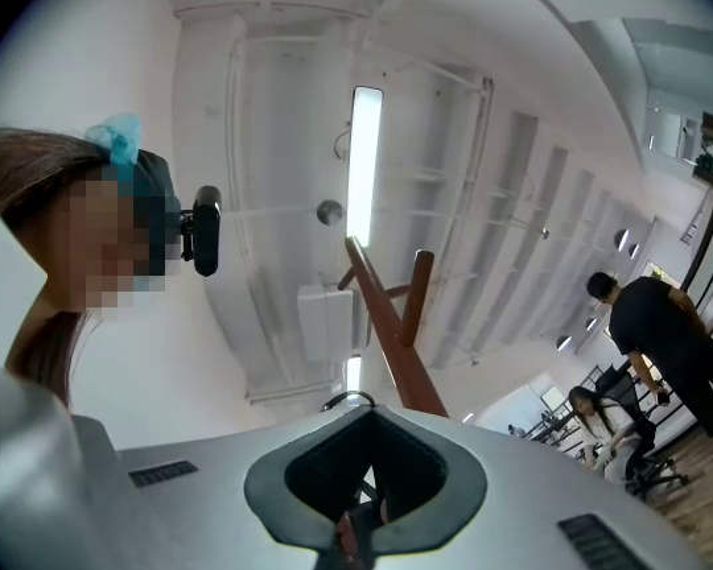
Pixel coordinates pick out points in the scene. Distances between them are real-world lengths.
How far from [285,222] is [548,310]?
6349mm

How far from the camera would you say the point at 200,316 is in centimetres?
157.0

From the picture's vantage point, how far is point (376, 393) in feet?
12.988

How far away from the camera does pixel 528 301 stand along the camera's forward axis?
3.808 metres

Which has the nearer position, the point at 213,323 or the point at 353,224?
the point at 353,224

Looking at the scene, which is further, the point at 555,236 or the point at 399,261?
the point at 555,236

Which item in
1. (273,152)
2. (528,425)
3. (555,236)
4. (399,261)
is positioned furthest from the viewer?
(528,425)

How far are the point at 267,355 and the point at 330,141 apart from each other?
99.04 inches

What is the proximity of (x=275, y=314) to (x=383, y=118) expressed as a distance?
240.6cm

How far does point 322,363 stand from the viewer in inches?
117.24

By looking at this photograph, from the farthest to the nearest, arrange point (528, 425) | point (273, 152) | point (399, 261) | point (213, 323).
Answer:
point (528, 425), point (399, 261), point (213, 323), point (273, 152)

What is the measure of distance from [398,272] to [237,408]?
2.592 metres

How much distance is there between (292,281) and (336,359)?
1.014 m

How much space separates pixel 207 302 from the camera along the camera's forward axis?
176.0cm

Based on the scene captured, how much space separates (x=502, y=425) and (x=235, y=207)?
6.751m

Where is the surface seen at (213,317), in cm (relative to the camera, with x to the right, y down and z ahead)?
(-147.5, 30.3, 183.4)

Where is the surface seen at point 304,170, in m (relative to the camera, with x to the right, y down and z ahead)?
(-0.486, -1.035, 1.698)

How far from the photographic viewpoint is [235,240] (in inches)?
65.03

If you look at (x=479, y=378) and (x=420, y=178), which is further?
(x=479, y=378)

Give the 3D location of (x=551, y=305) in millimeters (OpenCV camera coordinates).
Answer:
(5213, 448, 3896)

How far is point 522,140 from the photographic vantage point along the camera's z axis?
1.989m

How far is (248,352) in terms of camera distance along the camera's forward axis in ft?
7.551

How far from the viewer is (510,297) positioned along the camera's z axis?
3439mm
